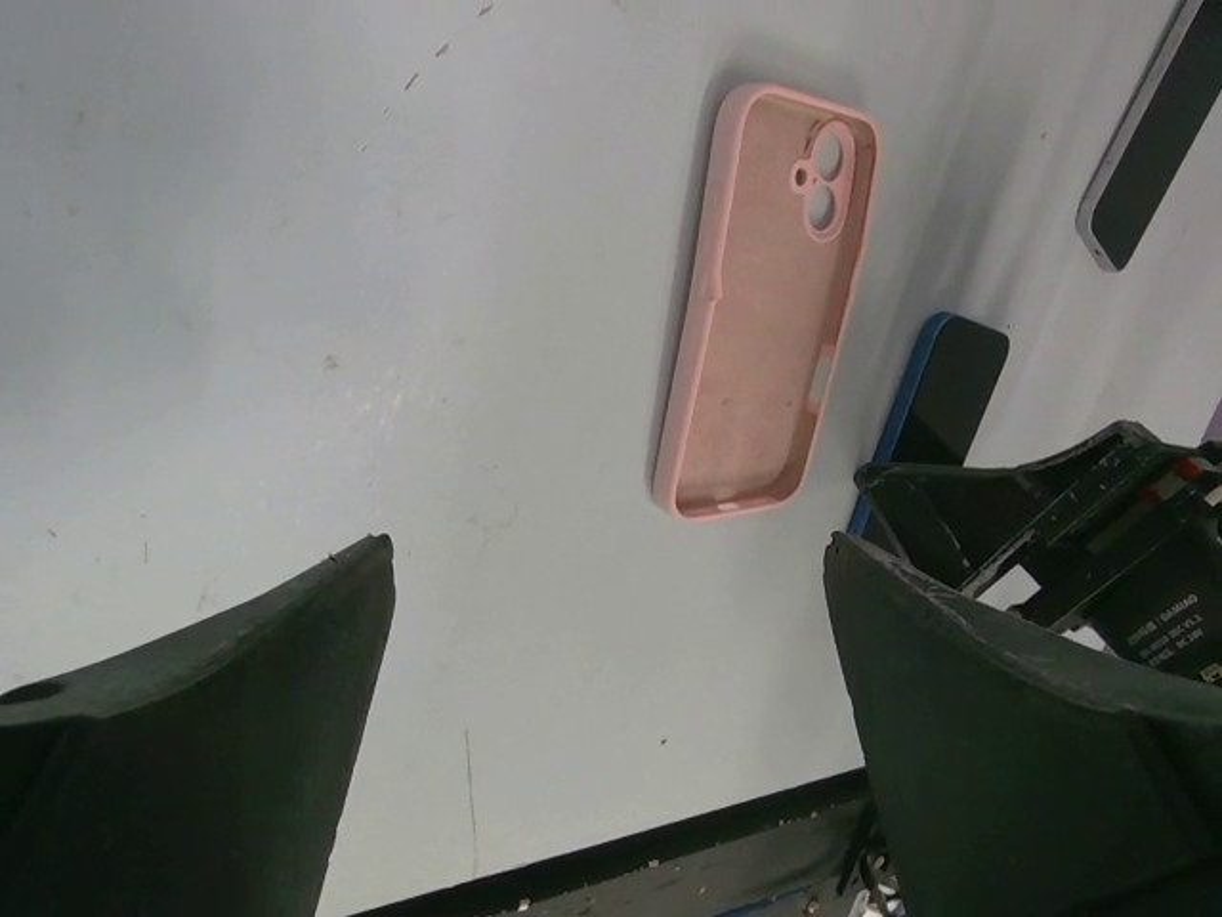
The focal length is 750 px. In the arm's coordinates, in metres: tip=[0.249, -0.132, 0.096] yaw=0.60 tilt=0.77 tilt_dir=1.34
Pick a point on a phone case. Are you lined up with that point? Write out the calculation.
Phone case: at (787, 201)
Where the gripper would land if lowered straight down: (434, 421)
Offset right in the image ≈ 0.138 m
Offset up in the image ≈ 0.053 m
Image right, in the arm's axes = (cos(yaw), sin(yaw)) = (cos(0.60), sin(0.60)) = (0.825, 0.565)
Image up, in the arm's axes = (-sin(yaw), cos(yaw)) = (-0.565, 0.825)
Move = offset right × image right + offset up × image up = 0.138 × (0.825, 0.565) + 0.053 × (-0.565, 0.825) = (0.084, 0.122) m
Goal = tip + move = (0.249, -0.132) + (0.084, 0.122) = (0.333, -0.010) m
Length of the move = √(0.084² + 0.122²) = 0.148 m
Lined up (within 0.02 m)? 0.148 ≥ 0.02, so no
